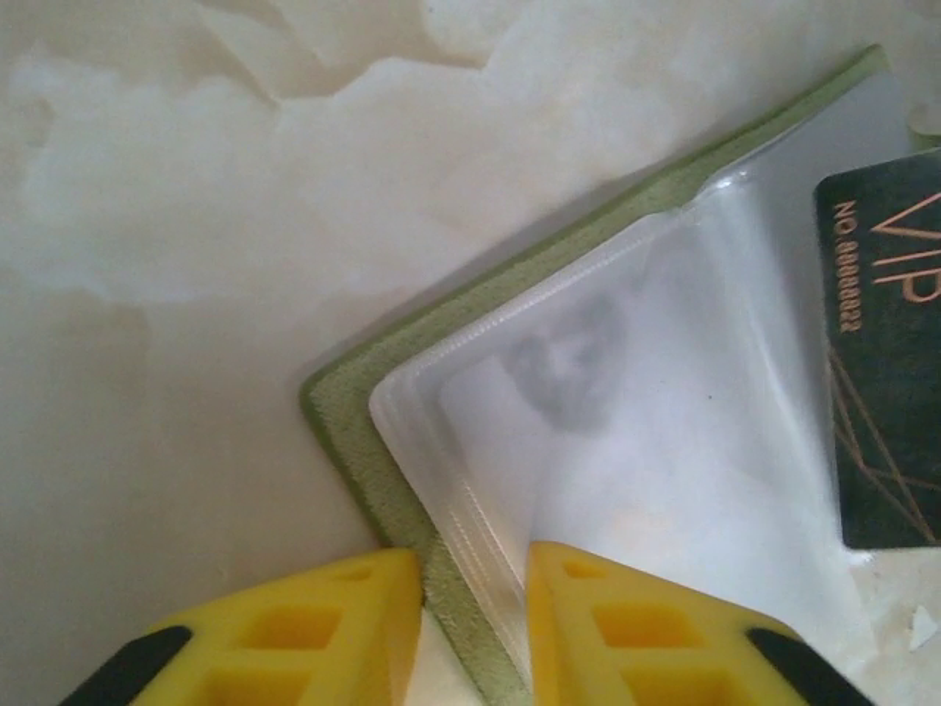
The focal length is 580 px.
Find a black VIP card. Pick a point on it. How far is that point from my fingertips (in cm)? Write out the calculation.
Where the fingertips would meet: at (465, 569), depth ~ 9.4 cm
Black VIP card: at (882, 368), depth ~ 12.3 cm
Ahead = object depth - fingertip depth = 12.3 - 9.4 = 2.9 cm
Right of the fingertips ~ 9.0 cm
Down from the fingertips ~ -3.2 cm
Total distance = sqrt(ahead**2 + right**2 + down**2) = sqrt(2.9**2 + 9.0**2 + (-3.2)**2) = 10.0 cm
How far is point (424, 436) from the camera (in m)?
0.093
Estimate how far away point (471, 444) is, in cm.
9.7
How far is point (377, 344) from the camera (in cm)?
8.9
